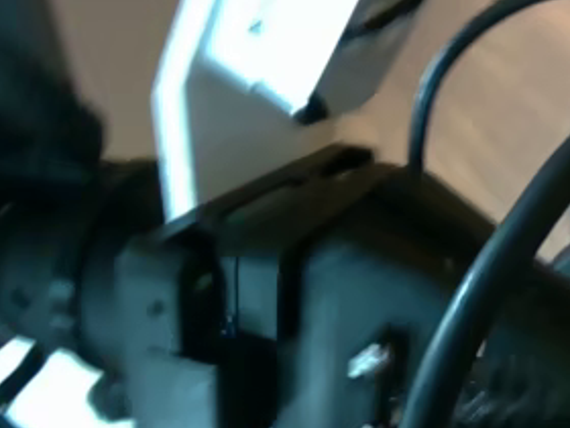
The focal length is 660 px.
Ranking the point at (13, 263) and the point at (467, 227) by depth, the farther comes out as the point at (13, 263).
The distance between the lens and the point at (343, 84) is 139 mm.
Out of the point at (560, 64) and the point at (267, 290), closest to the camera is the point at (267, 290).
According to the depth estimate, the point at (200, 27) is 133 mm from the camera.
